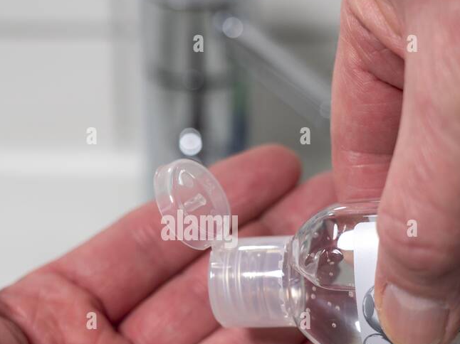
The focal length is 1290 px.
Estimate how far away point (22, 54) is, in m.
0.373
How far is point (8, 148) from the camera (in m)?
0.393
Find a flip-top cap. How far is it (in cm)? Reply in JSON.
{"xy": [193, 202], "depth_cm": 29.5}
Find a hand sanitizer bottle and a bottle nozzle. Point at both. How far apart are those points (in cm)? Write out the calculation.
Hand sanitizer bottle: at (339, 263), depth: about 28.1 cm
Bottle nozzle: at (251, 283), depth: about 28.7 cm
Gap across the image: about 2.0 cm
Depth gap = 28.7 - 28.1 = 0.6 cm
Total distance = sqrt(gap across the image^2 + depth gap^2) = sqrt(2.0^2 + 0.6^2) = 2.1 cm
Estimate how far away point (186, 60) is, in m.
0.321
